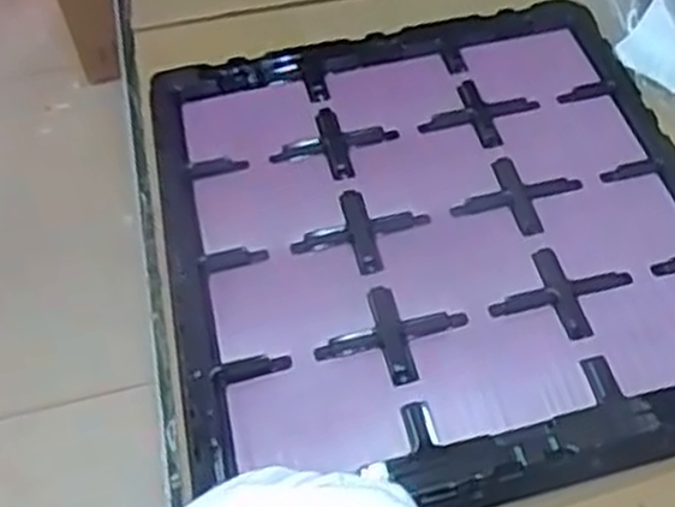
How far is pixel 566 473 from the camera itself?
50.4 cm

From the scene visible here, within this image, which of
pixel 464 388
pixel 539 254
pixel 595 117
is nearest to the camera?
pixel 464 388

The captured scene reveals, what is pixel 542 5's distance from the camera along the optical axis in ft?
2.427

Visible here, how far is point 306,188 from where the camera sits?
63.7 centimetres

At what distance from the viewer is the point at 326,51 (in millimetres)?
715

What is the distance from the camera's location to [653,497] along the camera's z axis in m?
0.491

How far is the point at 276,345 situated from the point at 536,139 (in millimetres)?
230

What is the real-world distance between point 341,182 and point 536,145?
0.442 feet

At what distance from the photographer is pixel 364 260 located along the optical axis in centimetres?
59.6

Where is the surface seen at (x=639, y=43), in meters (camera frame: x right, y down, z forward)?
(0.236, -0.164, 0.725)

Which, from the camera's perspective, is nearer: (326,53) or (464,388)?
(464,388)

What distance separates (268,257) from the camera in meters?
0.604

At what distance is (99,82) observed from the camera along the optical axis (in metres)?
1.816

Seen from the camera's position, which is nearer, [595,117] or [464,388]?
[464,388]

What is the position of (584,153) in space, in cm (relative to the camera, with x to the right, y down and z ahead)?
(16.7, -6.8, 63.3)

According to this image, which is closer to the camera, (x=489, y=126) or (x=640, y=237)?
(x=640, y=237)

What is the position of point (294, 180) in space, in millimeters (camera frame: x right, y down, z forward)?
(-28, -49, 646)

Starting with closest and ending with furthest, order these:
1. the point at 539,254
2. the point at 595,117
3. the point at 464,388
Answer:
the point at 464,388 → the point at 539,254 → the point at 595,117

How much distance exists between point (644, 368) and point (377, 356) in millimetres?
150

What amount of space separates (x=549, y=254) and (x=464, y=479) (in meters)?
0.160

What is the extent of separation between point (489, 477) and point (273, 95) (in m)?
0.328

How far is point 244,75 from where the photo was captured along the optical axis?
0.706 m

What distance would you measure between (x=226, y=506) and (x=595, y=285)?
305 mm
